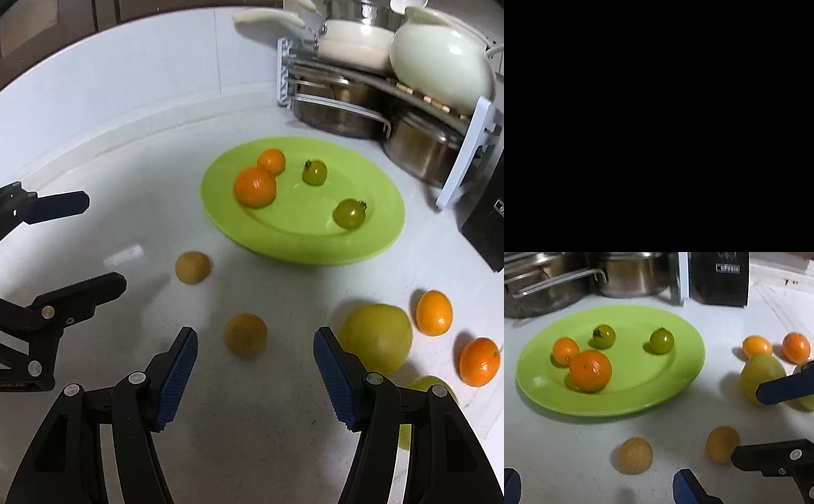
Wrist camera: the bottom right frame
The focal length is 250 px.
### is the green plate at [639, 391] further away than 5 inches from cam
yes

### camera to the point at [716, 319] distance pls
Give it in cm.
37.5 centimeters

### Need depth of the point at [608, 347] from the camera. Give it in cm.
30.0 centimeters

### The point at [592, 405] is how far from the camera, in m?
0.210 meters

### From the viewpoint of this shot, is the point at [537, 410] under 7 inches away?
no

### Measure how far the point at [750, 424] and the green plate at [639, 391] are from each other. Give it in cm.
11.0 centimeters

